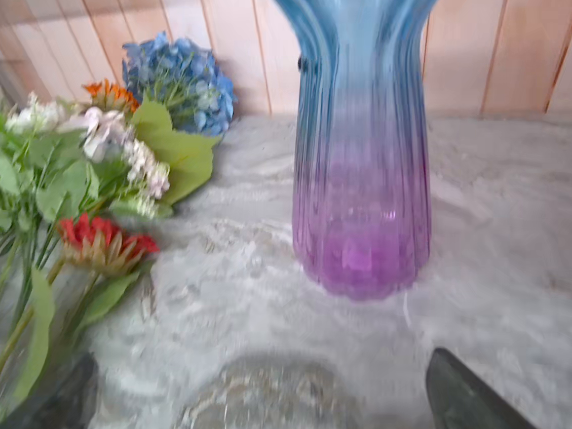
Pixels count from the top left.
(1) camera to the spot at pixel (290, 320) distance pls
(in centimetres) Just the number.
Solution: 27
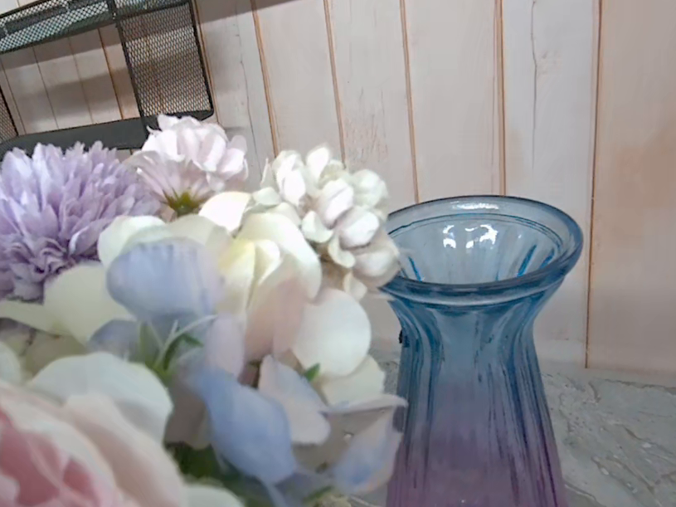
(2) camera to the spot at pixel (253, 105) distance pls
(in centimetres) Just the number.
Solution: 60
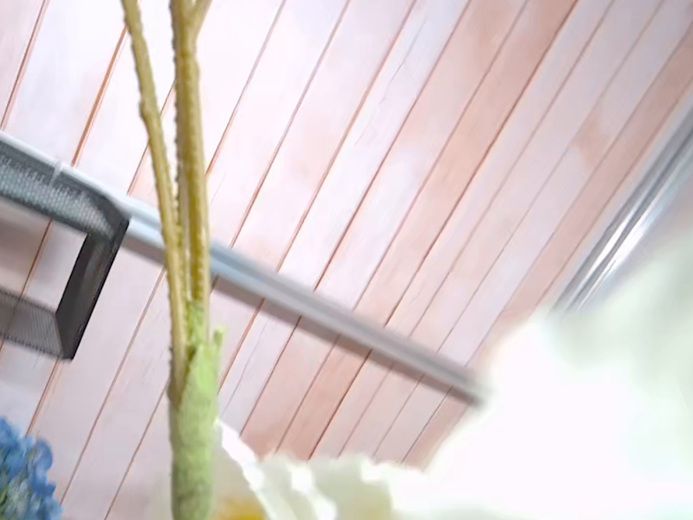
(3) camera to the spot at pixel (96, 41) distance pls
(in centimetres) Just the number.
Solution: 49
